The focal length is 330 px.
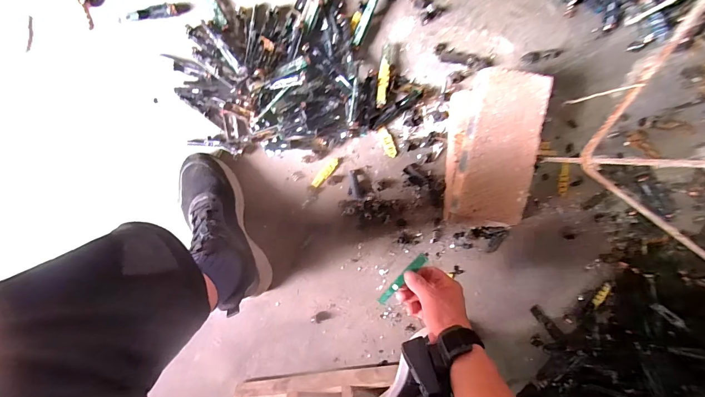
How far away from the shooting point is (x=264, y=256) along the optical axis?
0.59 metres

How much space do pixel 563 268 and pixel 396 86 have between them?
0.45 meters

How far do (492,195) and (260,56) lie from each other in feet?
1.38

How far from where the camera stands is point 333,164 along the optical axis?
1.903 ft

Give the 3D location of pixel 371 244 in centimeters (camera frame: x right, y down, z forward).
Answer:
(3.5, 8.4, 60.6)

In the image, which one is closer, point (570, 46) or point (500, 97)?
point (500, 97)

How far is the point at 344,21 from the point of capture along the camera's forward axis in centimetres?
53.7

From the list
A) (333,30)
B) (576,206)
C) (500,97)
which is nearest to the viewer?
(500,97)

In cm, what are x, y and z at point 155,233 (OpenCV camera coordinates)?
(-21.4, 3.8, 36.1)

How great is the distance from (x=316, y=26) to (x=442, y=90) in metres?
0.23

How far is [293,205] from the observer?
58.9cm

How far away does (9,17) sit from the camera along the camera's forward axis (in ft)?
1.69

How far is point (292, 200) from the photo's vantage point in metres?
0.59

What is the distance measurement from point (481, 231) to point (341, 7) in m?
0.45

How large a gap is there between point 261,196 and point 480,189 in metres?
0.36

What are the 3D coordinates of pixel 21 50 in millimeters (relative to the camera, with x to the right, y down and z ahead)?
(-533, -237, 536)

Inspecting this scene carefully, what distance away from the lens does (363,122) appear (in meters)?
0.56

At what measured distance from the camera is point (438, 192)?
1.942ft

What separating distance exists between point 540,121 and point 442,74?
0.17 m

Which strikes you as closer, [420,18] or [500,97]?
[500,97]

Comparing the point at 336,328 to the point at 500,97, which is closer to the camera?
the point at 500,97

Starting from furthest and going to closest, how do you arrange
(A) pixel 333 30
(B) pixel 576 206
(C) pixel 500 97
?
1. (B) pixel 576 206
2. (A) pixel 333 30
3. (C) pixel 500 97

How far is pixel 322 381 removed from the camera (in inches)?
24.22
